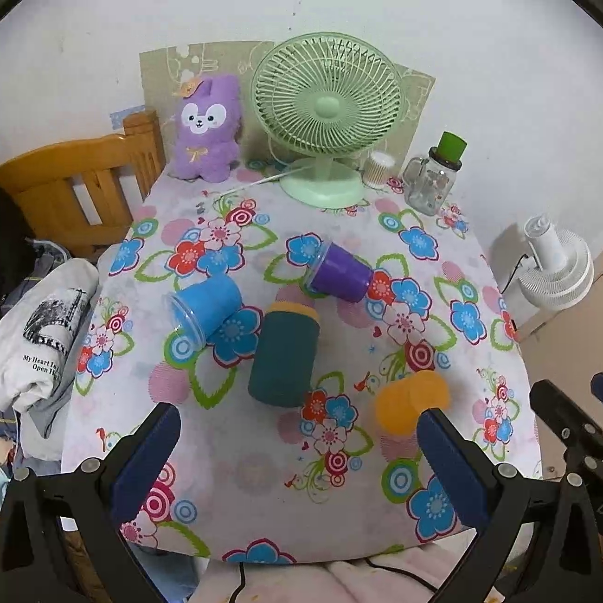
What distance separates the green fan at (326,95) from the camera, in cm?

28.4 cm

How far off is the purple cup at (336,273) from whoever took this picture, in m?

0.362 m

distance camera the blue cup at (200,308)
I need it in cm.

30.6 cm

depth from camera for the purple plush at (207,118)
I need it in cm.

41.2 cm

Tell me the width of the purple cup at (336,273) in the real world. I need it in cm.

8.1 cm

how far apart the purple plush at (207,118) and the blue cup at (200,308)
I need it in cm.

38.5 cm

